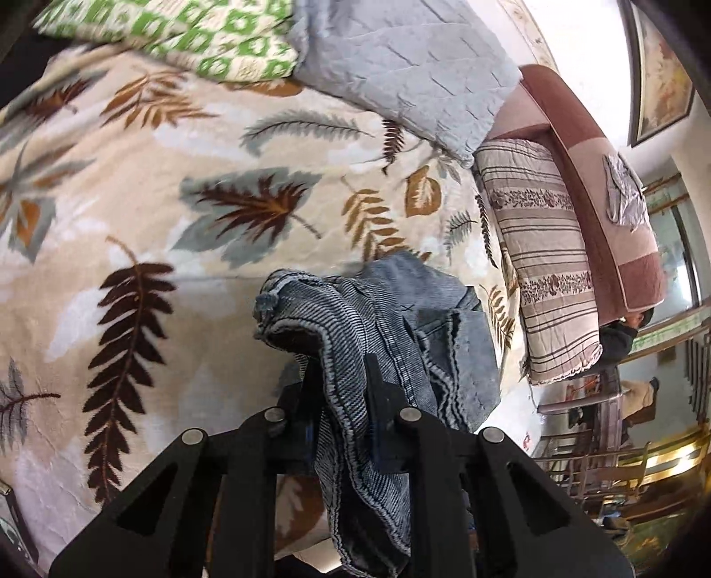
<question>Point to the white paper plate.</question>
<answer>not found</answer>
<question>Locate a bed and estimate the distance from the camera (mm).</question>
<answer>(133, 231), 169 mm</answer>
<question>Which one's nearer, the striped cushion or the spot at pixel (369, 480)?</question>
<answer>spot at pixel (369, 480)</answer>
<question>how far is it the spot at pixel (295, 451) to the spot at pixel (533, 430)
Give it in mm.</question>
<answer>2809</answer>
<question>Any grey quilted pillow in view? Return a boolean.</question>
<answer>true</answer>
